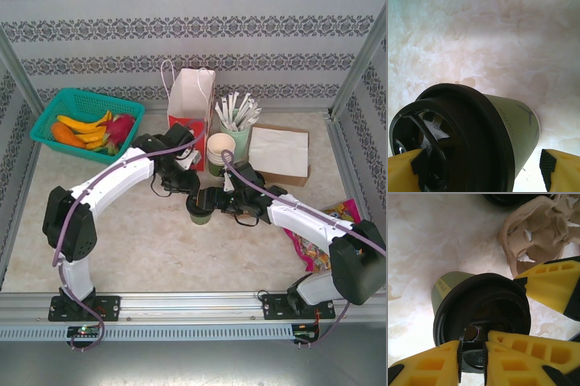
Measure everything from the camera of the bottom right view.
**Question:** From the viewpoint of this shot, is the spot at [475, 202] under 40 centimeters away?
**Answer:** yes

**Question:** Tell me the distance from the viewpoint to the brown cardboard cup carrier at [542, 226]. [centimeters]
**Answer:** around 24.4 centimeters

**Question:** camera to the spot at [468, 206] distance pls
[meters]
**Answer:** around 0.211 meters

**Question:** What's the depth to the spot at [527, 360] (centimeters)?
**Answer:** around 7.1 centimeters

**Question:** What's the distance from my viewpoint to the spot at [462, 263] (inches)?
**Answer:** around 8.9 inches

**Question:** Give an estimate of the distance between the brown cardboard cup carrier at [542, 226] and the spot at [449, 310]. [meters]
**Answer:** around 0.204 meters

